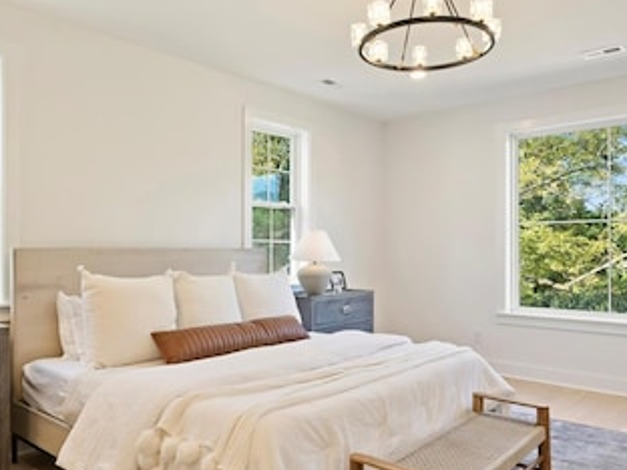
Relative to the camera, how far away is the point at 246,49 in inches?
156

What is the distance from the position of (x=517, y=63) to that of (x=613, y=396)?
2.80 m

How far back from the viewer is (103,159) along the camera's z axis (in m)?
3.76

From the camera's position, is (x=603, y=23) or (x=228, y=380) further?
(x=603, y=23)

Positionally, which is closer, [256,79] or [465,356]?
[465,356]

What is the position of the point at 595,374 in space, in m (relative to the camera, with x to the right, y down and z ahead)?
(2.42, 1.20, 4.50)

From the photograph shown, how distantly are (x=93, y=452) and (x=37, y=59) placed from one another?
239 cm

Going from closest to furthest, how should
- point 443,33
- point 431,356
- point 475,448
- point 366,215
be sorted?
point 475,448
point 431,356
point 443,33
point 366,215

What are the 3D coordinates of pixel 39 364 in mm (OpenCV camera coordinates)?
(-1503, 721, 3095)

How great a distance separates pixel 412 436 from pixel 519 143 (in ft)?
11.8

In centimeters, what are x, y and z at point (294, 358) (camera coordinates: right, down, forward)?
(-9, 63, 276)

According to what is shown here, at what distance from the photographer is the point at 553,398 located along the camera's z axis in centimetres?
430

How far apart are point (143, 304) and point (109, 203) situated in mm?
998

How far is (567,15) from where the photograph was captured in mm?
3260

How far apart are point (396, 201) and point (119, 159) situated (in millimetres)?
3053

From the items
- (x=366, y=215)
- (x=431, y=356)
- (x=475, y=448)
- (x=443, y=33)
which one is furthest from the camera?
(x=366, y=215)

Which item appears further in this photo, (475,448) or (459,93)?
(459,93)

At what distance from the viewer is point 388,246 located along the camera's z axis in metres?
5.99

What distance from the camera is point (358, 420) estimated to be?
2.17m

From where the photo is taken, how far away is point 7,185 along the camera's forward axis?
3.32 m

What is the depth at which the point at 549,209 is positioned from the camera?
4.96m

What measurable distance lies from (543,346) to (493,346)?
48 centimetres

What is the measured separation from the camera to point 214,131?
442 centimetres
